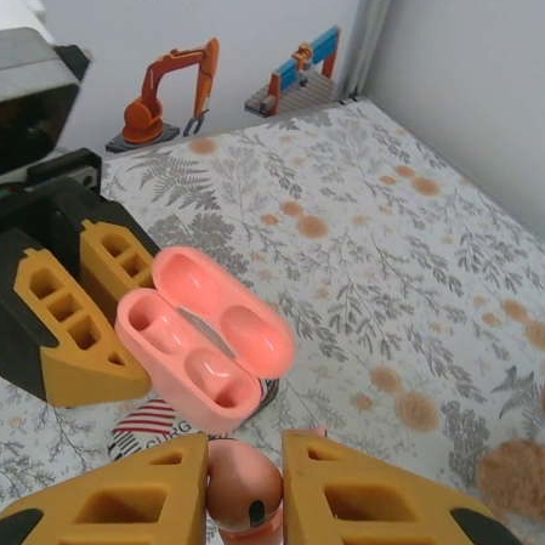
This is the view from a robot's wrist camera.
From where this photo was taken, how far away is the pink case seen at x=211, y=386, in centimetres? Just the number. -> 16.7
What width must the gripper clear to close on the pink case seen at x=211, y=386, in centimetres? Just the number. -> 5.6
